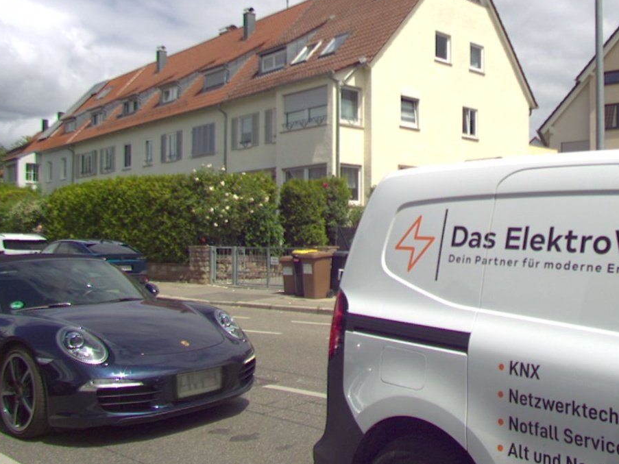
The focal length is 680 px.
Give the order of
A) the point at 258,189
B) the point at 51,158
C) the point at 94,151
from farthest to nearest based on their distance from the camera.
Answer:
the point at 51,158 → the point at 94,151 → the point at 258,189

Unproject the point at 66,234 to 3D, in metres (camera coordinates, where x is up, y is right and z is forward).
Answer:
(-0.07, -8.75, 26.60)

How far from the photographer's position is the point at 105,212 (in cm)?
2439

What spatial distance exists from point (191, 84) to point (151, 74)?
465 inches

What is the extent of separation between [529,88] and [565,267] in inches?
1255

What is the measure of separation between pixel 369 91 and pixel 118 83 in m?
35.0

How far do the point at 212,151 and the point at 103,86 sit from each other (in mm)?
26541

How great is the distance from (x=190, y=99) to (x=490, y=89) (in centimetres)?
1632

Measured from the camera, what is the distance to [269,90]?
28.0 metres

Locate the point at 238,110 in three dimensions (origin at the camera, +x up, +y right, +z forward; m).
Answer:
(5.66, -3.31, 33.25)

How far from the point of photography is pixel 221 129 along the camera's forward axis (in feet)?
113

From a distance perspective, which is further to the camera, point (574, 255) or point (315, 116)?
point (315, 116)

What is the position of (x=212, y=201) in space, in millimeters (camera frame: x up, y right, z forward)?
(860, -2743, 20487)

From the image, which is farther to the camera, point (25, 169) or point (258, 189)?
point (25, 169)

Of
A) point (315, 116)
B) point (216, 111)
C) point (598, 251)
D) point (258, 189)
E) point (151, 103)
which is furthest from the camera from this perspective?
point (151, 103)

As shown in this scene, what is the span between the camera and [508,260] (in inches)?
99.9

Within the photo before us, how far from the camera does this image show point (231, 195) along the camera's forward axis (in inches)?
826

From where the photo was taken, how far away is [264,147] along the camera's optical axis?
31.4 meters

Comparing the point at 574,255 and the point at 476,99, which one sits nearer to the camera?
the point at 574,255

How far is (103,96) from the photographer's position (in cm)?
5566

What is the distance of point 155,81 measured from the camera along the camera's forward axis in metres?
47.8

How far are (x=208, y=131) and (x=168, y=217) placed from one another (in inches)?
570

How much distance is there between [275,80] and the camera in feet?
100
